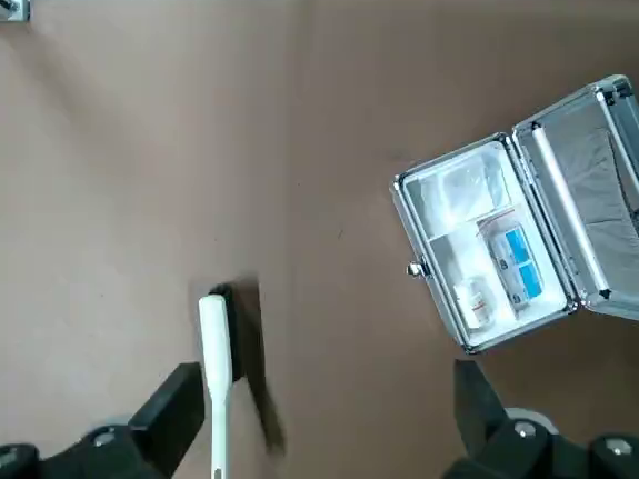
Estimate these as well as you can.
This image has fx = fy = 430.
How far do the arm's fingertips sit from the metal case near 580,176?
roughly 44.6 centimeters
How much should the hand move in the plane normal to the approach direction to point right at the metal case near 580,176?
right by 26.8 centimeters, then up by 5.9 centimeters
